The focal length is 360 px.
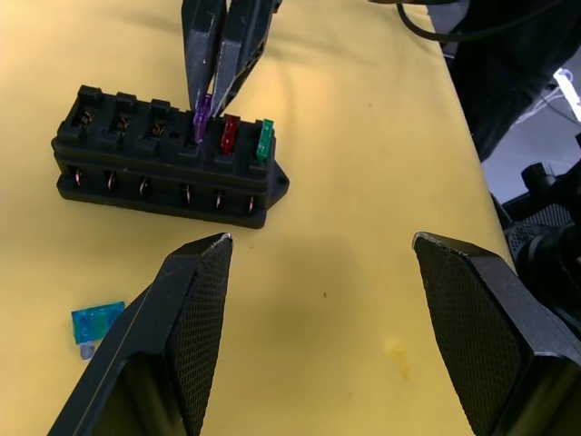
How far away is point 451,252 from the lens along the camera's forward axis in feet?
0.267

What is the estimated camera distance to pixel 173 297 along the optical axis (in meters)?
0.065

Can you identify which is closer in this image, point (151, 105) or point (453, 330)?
point (453, 330)

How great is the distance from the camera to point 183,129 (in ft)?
0.513

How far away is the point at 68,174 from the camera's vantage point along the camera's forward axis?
16.1 cm

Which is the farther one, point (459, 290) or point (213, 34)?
point (213, 34)

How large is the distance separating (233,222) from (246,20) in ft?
0.287

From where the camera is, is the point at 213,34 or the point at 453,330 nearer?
the point at 453,330

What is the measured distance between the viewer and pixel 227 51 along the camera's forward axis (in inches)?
5.40

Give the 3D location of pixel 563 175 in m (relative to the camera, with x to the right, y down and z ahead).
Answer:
(0.448, -0.065, 0.589)

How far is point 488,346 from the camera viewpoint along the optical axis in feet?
0.214

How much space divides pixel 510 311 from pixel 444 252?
0.025 metres

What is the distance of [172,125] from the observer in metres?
0.157

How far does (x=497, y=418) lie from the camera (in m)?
0.064

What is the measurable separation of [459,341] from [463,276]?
14 mm

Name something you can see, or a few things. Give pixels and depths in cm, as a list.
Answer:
- red fuse (230, 134): 15.5 cm
- green fuse (264, 140): 15.8 cm

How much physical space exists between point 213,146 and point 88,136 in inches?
2.06

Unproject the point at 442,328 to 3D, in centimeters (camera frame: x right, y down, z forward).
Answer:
(3.6, 2.7, 8.5)
